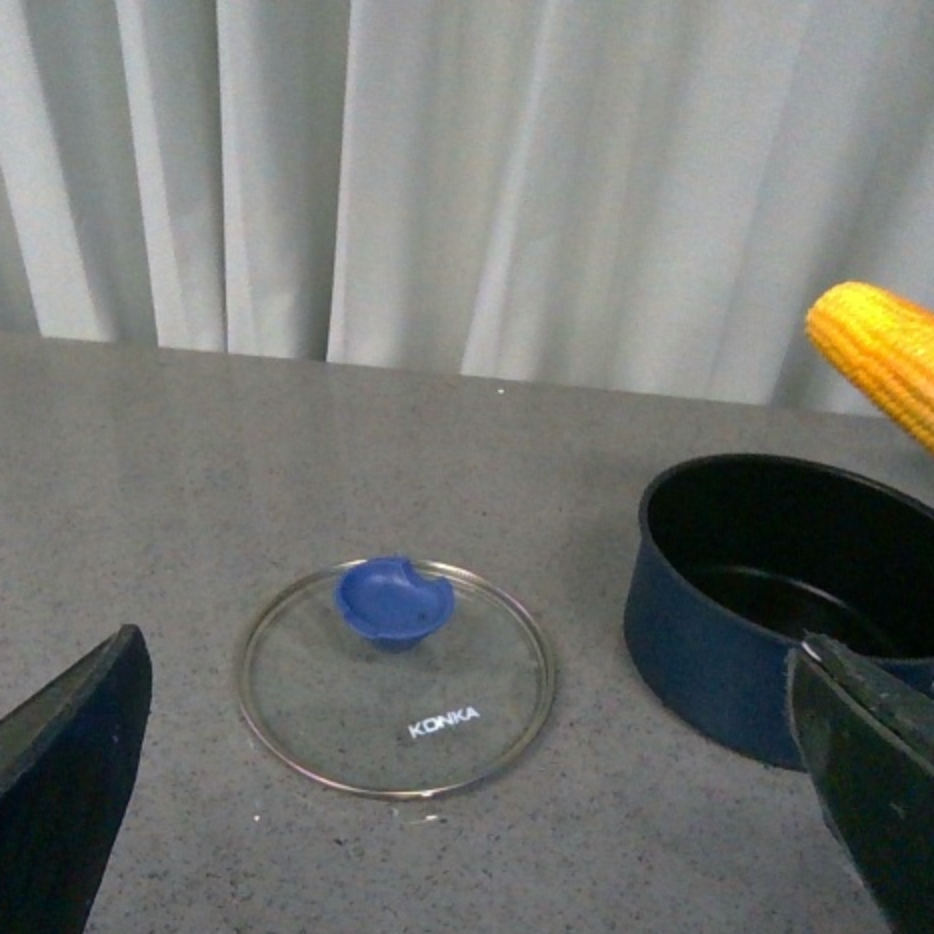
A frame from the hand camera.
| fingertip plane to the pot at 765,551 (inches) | 12.6 |
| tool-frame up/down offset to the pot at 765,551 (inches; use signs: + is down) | 8.0 |
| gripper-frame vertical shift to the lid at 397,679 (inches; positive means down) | 9.0 |
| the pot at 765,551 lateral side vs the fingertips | right |
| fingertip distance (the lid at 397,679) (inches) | 13.0 |
